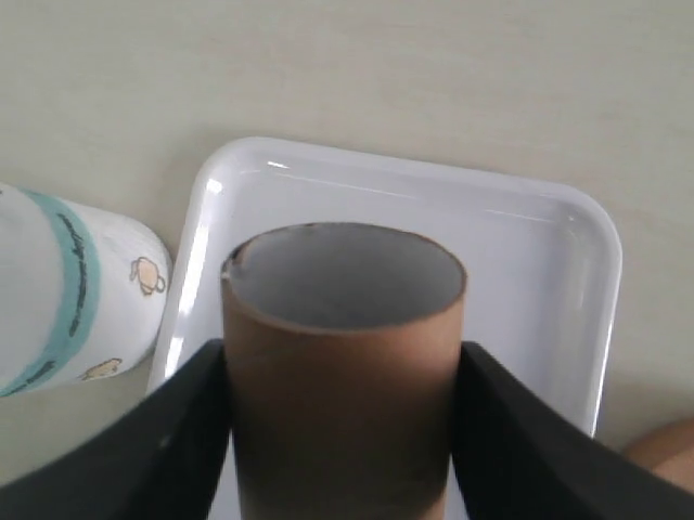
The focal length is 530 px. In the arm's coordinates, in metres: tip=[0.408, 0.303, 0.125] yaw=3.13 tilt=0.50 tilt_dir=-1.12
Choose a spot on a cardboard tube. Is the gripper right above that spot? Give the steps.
Cardboard tube: pixel (341, 425)
Spot straight below the gripper: (342, 379)
Gap right in the picture ≈ 0.008 m
Gap up in the picture ≈ -0.001 m
Picture right, in the arm's axes = (cos(yaw), sin(yaw)) = (cos(3.13), sin(3.13)) = (-1.000, 0.012)
Picture up, in the arm's axes = (-sin(yaw), cos(yaw)) = (-0.012, -1.000)
Move = gap right * picture right + gap up * picture up = 0.008 * (-1.000, 0.012) + (-0.001) * (-0.012, -1.000) = (-0.008, 0.001) m
New position = tip + move = (0.408, 0.303) + (-0.008, 0.001) = (0.400, 0.304) m
Length of the move = sqrt((-0.008)^2 + 0.001^2) = 0.008 m
Lined up (within 0.02 m)? 0.008 < 0.02, so yes
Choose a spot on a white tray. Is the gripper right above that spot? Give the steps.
White tray: pixel (538, 248)
Spot straight below the gripper: (342, 379)
Gap right in the picture ≈ 0.059 m
Gap up in the picture ≈ 0.040 m
Picture right, in the arm's axes = (cos(yaw), sin(yaw)) = (cos(3.13), sin(3.13)) = (-1.000, 0.012)
Picture up, in the arm's axes = (-sin(yaw), cos(yaw)) = (-0.012, -1.000)
Move = gap right * picture right + gap up * picture up = 0.059 * (-1.000, 0.012) + 0.040 * (-0.012, -1.000) = (-0.059, -0.039) m
New position = tip + move = (0.408, 0.303) + (-0.059, -0.039) = (0.349, 0.264) m
Length of the move = sqrt((-0.059)^2 + (-0.039)^2) = 0.071 m
Lined up (within 0.02 m)? 0.071 >= 0.02, so no
